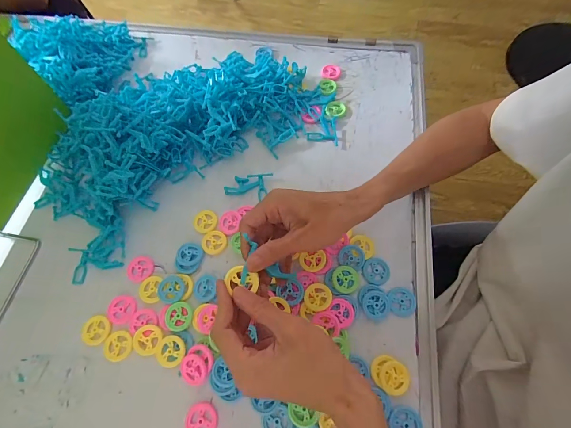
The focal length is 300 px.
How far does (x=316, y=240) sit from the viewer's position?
0.267m

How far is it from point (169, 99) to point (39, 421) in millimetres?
372

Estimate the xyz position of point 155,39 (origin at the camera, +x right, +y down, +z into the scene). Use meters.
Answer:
(-0.224, -0.301, 0.513)

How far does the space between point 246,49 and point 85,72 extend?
24.5cm

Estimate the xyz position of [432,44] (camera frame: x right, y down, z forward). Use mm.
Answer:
(588, -678, 1193)

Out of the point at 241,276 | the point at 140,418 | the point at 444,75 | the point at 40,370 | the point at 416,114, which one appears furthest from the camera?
the point at 444,75

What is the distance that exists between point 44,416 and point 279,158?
0.372 metres

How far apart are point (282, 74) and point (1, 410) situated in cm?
49.8

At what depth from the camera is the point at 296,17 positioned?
1309 mm

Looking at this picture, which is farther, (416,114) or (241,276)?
(416,114)

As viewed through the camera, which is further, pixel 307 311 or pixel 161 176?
pixel 161 176

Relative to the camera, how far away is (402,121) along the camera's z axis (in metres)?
0.430

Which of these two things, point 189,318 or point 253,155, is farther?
point 253,155

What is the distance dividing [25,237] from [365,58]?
54.2 cm

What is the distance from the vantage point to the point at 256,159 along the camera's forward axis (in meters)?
0.407

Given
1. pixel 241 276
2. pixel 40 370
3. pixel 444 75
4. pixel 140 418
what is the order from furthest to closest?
pixel 444 75 → pixel 140 418 → pixel 40 370 → pixel 241 276

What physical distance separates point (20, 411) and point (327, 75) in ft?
1.799

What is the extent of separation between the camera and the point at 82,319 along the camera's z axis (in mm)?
326

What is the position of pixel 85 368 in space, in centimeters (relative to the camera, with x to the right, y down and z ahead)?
(-20.6, 16.0, 30.8)

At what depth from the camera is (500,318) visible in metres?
0.345

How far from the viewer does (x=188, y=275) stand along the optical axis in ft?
1.117

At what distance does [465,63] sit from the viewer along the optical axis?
1.165m

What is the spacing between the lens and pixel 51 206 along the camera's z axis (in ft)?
1.252
